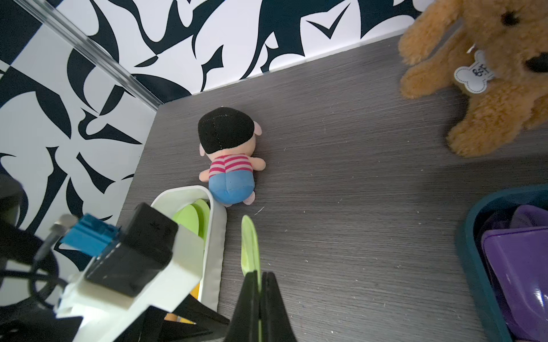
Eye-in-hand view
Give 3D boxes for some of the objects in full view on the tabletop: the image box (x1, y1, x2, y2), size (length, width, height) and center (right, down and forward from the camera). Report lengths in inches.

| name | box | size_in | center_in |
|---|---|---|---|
| plush doll | [198, 107, 266, 206] | [6.0, 4.4, 4.2] | [-3.2, -0.7, 14.2] |

